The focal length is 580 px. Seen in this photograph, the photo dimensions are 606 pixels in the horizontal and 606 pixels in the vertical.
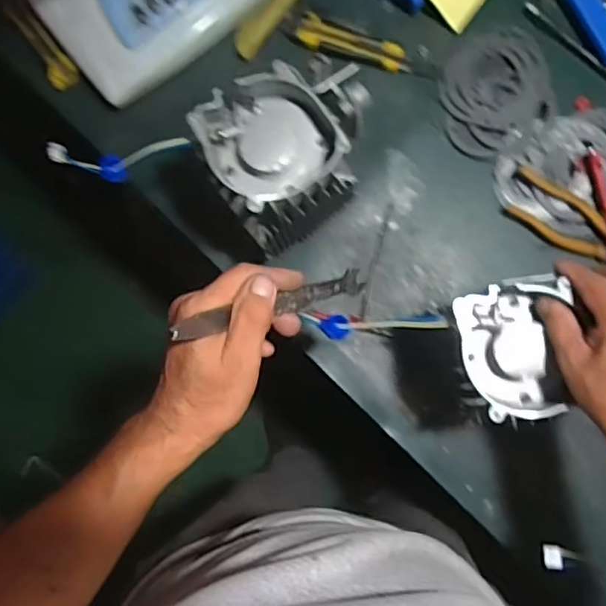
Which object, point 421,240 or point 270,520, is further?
point 421,240

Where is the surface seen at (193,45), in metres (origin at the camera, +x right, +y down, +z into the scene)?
(-0.130, -0.307, 0.703)

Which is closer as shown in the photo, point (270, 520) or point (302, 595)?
point (302, 595)

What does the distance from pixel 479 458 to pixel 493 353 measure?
23.3 cm

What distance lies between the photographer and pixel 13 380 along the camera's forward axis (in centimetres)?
140.3

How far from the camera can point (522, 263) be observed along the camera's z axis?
0.688 meters

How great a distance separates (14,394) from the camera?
4.628 ft

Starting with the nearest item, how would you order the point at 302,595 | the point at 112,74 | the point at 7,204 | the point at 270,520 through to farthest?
1. the point at 302,595
2. the point at 270,520
3. the point at 112,74
4. the point at 7,204

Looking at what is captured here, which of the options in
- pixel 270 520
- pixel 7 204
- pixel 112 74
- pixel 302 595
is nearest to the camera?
pixel 302 595

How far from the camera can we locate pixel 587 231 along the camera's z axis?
27.43 inches

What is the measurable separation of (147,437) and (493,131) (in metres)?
0.555

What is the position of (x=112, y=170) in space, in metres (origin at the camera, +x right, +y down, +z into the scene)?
(-0.191, -0.132, 0.585)

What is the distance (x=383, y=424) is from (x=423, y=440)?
0.163 ft

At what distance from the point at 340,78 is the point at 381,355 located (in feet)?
1.058

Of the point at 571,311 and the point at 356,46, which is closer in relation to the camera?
the point at 571,311

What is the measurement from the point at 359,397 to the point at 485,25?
1.563 ft

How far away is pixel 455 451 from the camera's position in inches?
26.87

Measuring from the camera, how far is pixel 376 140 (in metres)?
0.713

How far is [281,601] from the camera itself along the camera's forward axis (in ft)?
0.961

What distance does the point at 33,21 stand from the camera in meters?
0.719

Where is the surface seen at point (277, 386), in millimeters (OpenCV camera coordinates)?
(-58, 190, 1304)

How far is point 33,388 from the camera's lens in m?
1.441

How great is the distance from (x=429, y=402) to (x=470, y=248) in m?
0.191
